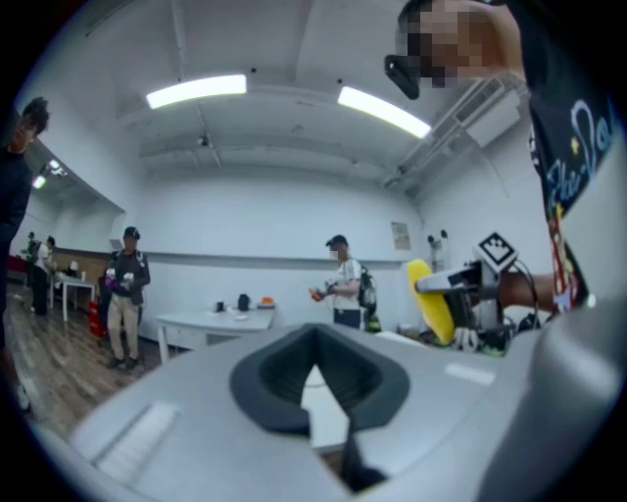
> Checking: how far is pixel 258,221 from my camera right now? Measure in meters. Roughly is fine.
Roughly 2.08 meters.
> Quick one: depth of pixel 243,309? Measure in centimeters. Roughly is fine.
163 centimeters, roughly.
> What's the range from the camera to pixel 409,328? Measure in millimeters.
1775 millimeters.
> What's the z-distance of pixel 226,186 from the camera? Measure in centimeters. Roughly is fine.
208 centimeters.
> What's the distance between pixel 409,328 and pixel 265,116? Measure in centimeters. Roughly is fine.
approx 367 centimeters
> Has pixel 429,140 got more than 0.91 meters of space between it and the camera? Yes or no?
Yes
